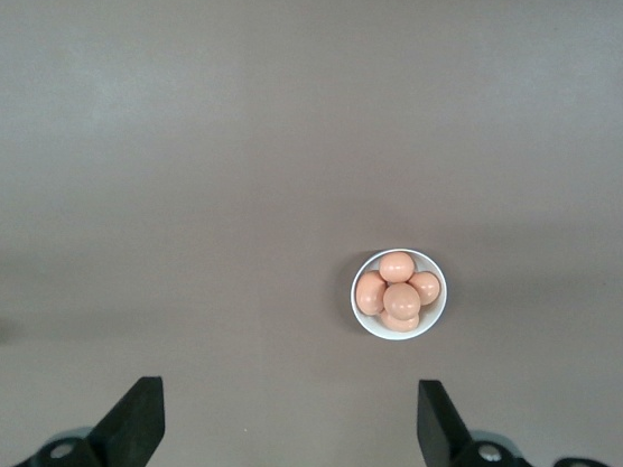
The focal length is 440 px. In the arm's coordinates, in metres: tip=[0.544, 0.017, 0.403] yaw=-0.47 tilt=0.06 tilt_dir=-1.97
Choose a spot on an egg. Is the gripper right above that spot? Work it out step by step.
Egg: pixel (426, 282)
Spot straight below the gripper: (310, 221)
Offset right in the picture ≈ 0.140 m
Offset up in the picture ≈ -0.070 m
Picture right, in the arm's axes = (cos(yaw), sin(yaw)) = (cos(-0.47), sin(-0.47)) = (0.892, -0.453)
Picture up, in the arm's axes = (-sin(yaw), cos(yaw)) = (0.453, 0.892)
Move = offset right · picture right + offset up · picture up = 0.140 · (0.892, -0.453) + (-0.070) · (0.453, 0.892) = (0.093, -0.126) m
Goal = tip + move = (0.544, 0.017) + (0.093, -0.126) = (0.637, -0.109) m
Length of the move = √(0.093² + (-0.126)²) = 0.157 m
Lined up (within 0.02 m)? 0.157 ≥ 0.02, so no
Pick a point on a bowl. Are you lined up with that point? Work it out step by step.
Bowl: pixel (430, 313)
Spot straight below the gripper: (310, 221)
Offset right in the picture ≈ 0.149 m
Offset up in the picture ≈ -0.113 m
Picture right, in the arm's axes = (cos(yaw), sin(yaw)) = (cos(-0.47), sin(-0.47)) = (0.892, -0.453)
Picture up, in the arm's axes = (-sin(yaw), cos(yaw)) = (0.453, 0.892)
Move = offset right · picture right + offset up · picture up = 0.149 · (0.892, -0.453) + (-0.113) · (0.453, 0.892) = (0.082, -0.168) m
Goal = tip + move = (0.544, 0.017) + (0.082, -0.168) = (0.626, -0.151) m
Length of the move = √(0.082² + (-0.168)²) = 0.187 m
Lined up (within 0.02 m)? 0.187 ≥ 0.02, so no
